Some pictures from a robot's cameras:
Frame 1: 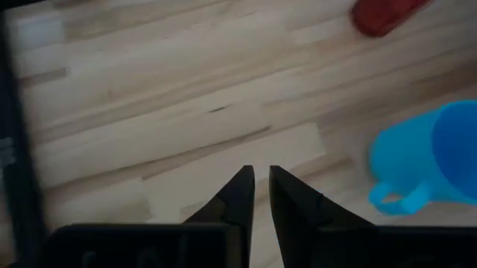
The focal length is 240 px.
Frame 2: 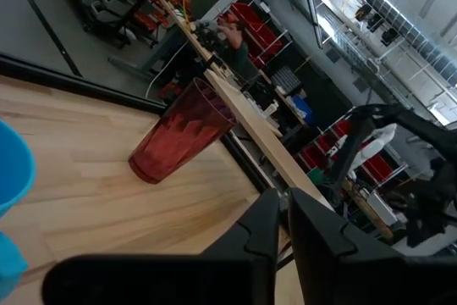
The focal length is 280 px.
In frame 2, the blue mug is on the left.
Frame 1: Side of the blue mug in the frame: right.
